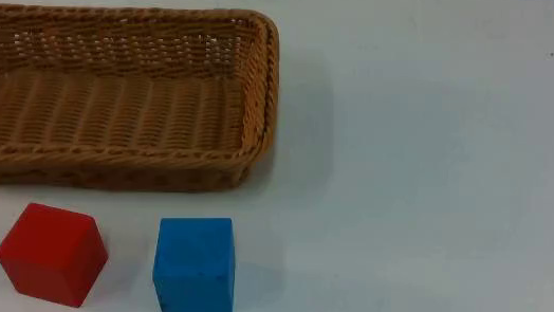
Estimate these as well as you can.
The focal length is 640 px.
1. Would nudging the red cube at (53, 255) rightward in the camera's view give it more room from the blue cube at (194, 265)?
1: yes
2: no
2
2. After rotating the image 180 degrees, is the red cube at (53, 255) on the left or right of the blue cube at (194, 265)?
1: left
2: right
2
